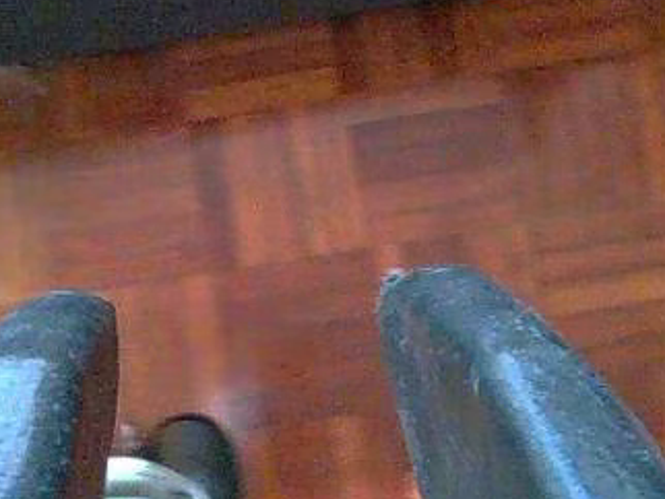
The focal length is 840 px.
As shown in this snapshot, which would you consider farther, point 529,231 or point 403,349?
point 529,231

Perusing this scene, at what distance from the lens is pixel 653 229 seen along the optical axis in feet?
2.282

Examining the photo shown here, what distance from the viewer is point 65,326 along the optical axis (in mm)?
77

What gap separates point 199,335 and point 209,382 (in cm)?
4.0

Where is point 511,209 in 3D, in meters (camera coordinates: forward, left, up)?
(0.696, -0.144, 0.033)

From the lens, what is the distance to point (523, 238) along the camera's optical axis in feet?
2.280

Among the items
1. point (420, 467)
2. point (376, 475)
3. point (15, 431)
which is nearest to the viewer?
point (15, 431)

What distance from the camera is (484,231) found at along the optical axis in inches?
27.34

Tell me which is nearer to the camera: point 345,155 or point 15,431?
point 15,431

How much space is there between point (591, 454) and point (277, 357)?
0.621 m

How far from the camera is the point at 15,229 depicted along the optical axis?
0.670m

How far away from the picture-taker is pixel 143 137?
0.681 metres

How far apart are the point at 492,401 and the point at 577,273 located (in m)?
0.650

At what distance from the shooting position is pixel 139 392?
0.665m

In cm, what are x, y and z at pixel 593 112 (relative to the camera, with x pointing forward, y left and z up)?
(69.9, -21.0, 11.2)

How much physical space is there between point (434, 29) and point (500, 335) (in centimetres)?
65.6

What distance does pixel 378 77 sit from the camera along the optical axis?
27.38 inches

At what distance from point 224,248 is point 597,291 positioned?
305 millimetres

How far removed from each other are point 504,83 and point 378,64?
0.104 meters

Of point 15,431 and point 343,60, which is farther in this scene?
point 343,60

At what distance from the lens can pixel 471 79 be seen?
2.289ft

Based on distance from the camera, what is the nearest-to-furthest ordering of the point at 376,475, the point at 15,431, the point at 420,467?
the point at 15,431
the point at 420,467
the point at 376,475

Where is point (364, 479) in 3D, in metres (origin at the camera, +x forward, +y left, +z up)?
(0.667, -0.024, -0.184)
